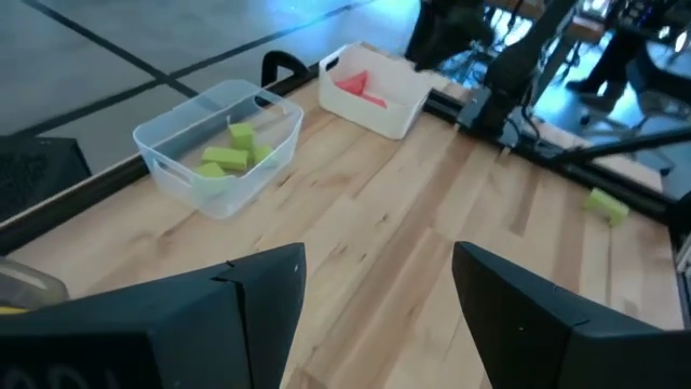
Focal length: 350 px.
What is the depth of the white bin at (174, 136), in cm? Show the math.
True size ≈ 21.9 cm
Edges: (157, 185), (300, 110)
Size in pixels = sqrt((300 - 157)^2 + (185 - 110)^2) = 161 px
Depth = focal length * true size / size in pixels = 350 * 21.9 / 161 = 47.6 cm
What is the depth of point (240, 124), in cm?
53.6
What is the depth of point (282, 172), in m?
0.53
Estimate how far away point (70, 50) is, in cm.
215.2
